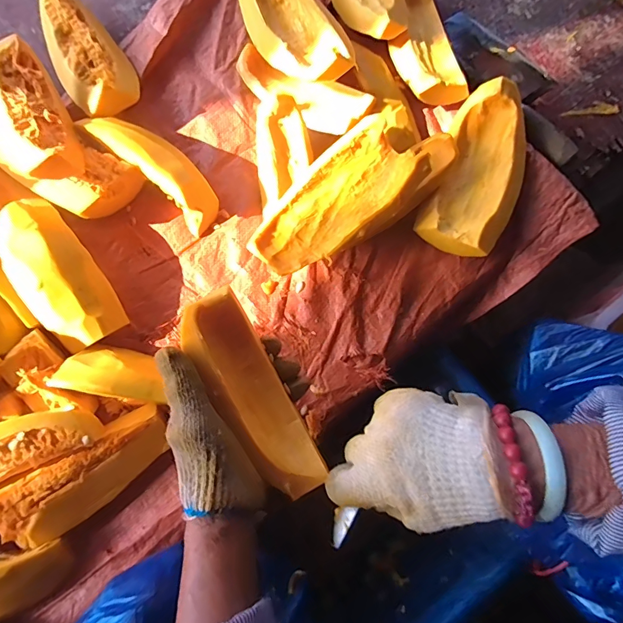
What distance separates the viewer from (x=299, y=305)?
0.451 metres

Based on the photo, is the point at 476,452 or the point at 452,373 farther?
the point at 452,373

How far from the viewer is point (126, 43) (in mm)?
509

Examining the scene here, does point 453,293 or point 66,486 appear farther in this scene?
point 453,293

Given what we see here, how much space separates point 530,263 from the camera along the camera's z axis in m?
0.472

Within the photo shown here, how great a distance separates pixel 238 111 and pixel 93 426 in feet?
1.265

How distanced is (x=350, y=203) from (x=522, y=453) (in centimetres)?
28.3

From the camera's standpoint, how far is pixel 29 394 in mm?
378

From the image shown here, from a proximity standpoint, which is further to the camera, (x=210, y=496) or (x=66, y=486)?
(x=66, y=486)

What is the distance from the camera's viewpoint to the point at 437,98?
0.473 metres

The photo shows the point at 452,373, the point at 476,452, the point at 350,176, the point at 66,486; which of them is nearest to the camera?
the point at 476,452

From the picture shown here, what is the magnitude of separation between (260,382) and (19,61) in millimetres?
409

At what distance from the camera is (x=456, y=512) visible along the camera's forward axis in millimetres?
279

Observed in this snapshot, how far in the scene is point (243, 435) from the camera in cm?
32.8

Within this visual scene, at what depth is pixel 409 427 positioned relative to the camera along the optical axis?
11.61 inches

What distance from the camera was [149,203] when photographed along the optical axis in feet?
1.516

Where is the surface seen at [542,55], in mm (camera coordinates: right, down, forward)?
(305, -339, 549)

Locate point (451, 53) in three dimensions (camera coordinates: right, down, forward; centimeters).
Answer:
(16.6, -30.8, 49.3)

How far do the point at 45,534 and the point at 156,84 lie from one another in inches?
19.55

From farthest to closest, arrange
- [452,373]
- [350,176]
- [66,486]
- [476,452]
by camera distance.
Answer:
[452,373]
[350,176]
[66,486]
[476,452]

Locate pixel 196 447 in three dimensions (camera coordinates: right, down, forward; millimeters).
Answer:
(-84, 99, 295)

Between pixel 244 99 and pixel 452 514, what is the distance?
487 mm

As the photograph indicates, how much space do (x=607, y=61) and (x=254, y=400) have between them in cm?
63.2
